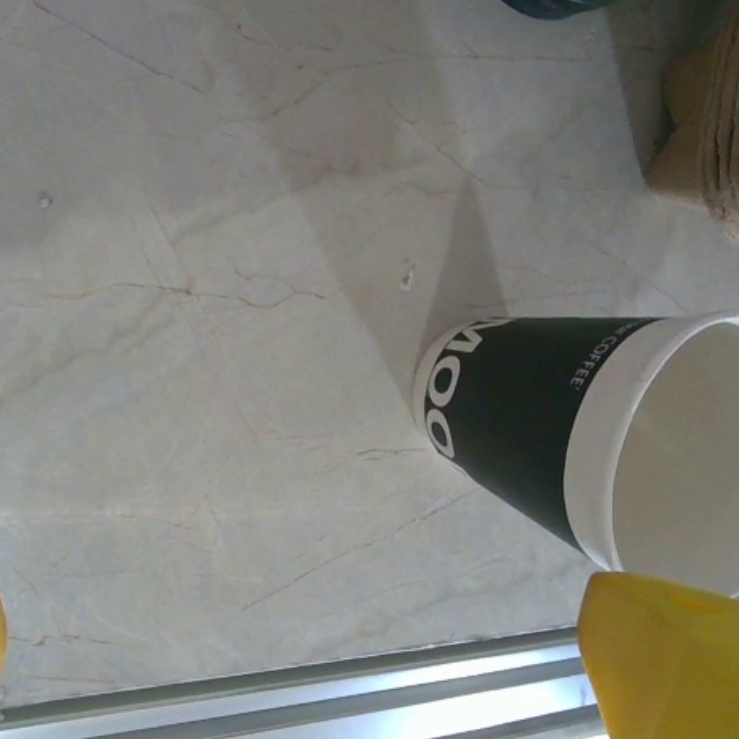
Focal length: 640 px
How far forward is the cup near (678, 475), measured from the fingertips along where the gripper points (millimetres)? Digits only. 107
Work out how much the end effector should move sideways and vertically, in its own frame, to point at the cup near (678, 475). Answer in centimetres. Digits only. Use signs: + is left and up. (-13.2, -5.4)
